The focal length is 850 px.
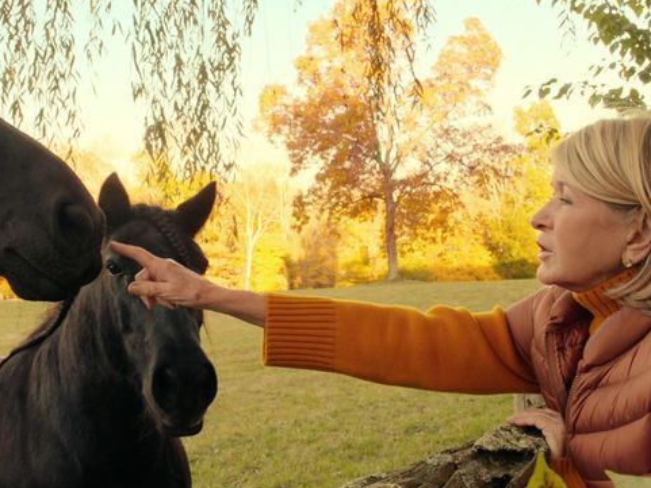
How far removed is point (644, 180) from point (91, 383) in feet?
7.12

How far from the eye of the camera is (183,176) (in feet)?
11.4

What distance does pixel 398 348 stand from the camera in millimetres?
2195

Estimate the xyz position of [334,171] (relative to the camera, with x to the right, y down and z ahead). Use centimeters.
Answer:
(20, -185, 2181)

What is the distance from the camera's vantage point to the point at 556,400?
213 centimetres

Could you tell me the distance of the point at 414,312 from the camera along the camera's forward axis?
7.45 feet

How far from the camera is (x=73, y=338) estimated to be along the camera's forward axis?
333cm

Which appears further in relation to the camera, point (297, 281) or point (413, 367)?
point (297, 281)

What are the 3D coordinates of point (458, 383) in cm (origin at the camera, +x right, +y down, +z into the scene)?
(33, 36, 223)

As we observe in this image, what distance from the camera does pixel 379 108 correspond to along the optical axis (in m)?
3.69

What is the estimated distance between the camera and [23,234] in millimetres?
1999

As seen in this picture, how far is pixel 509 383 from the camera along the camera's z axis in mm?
2295

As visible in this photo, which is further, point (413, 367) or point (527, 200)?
point (527, 200)

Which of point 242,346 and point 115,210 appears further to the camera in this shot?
point 242,346

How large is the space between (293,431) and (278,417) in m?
1.13

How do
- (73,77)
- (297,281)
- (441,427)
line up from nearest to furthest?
(73,77), (441,427), (297,281)

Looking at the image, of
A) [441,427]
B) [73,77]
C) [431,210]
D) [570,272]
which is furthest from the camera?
[431,210]

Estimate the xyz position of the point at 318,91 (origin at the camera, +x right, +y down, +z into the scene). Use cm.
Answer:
(-16, -284, 1599)

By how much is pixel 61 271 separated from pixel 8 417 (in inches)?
67.2

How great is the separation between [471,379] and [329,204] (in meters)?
21.5

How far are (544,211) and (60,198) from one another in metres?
1.14

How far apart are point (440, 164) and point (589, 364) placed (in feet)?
86.3

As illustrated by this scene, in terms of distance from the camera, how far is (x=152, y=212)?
3.31 metres
